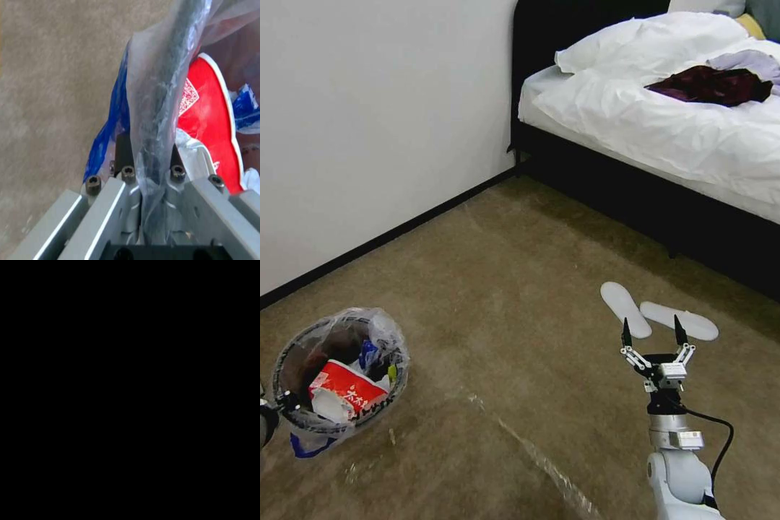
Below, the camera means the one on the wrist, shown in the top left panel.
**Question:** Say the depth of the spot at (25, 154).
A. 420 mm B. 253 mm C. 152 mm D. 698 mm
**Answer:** A. 420 mm

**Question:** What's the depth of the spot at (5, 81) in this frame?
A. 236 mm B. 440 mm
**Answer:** B. 440 mm

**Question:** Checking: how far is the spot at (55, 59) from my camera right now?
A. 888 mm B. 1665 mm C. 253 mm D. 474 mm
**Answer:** D. 474 mm

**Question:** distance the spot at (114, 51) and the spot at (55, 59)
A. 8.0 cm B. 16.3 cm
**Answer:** B. 16.3 cm

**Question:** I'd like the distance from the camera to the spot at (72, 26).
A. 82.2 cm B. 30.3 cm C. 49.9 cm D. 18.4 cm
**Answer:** C. 49.9 cm

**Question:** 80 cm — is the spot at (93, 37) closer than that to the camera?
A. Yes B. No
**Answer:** A. Yes

